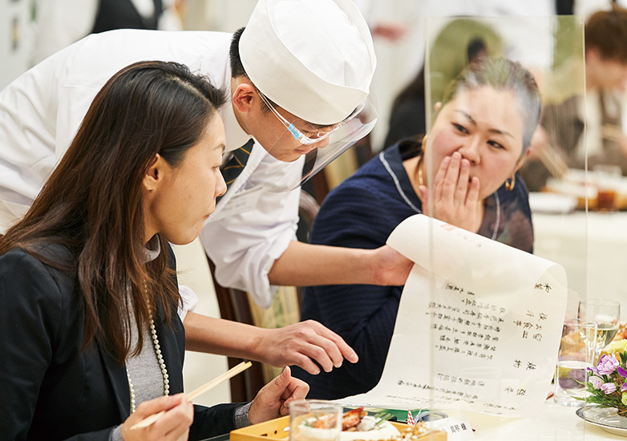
Q: hey which is further back, the eyeglasses at pixel <300, 133> or the wooden chopsticks at pixel <196, 392>
A: The eyeglasses
Q: i need the depth for the pearl necklace at pixel <159, 365>
Use feet. Round it.
A: Approximately 5 ft
Q: How far away does the white paper menu at pixel <471, 325> sit from the point where this was shot? Use feet. Round it.
A: Approximately 5 ft
